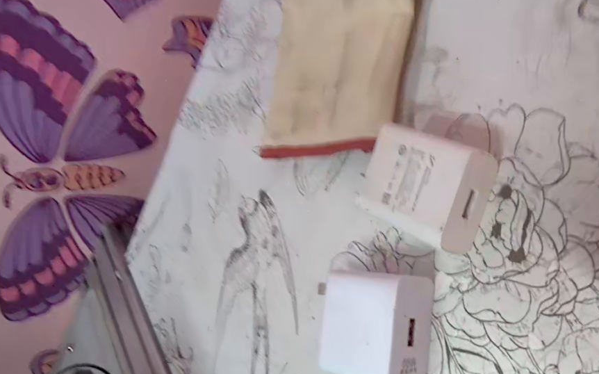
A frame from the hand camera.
Query: For this image, is pixel x=231, y=71 less than 29 cm away from the camera?
Result: No.
Query: Tell me the distance from the viewpoint to pixel x=5, y=285.
Result: About 60.5 cm.
Query: I want to know how far pixel x=96, y=83 is from the camera.
Result: About 55.3 cm.
